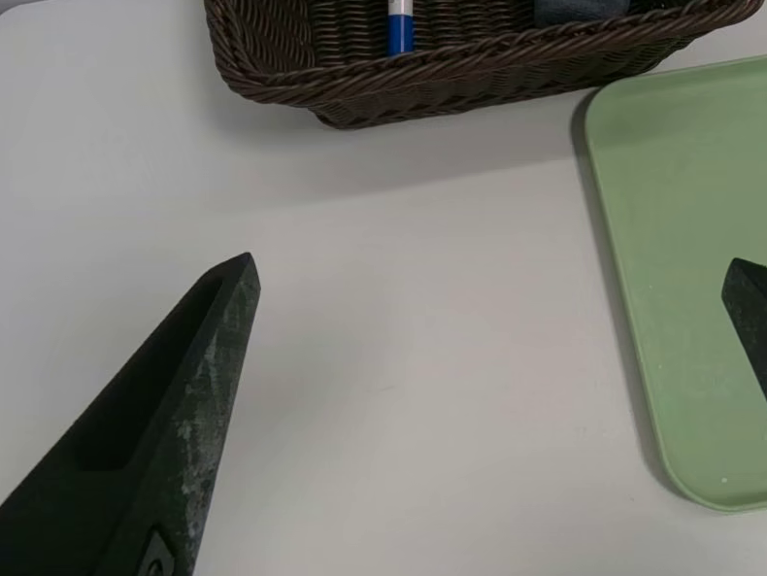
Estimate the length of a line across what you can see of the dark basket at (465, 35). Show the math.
Physical span ≈ 25.9 cm
Edges: (210, 35), (701, 35)
Apparent span = 701 − 210 = 491 px
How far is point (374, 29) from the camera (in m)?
0.436
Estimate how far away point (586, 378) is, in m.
0.364
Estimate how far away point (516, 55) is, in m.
0.318
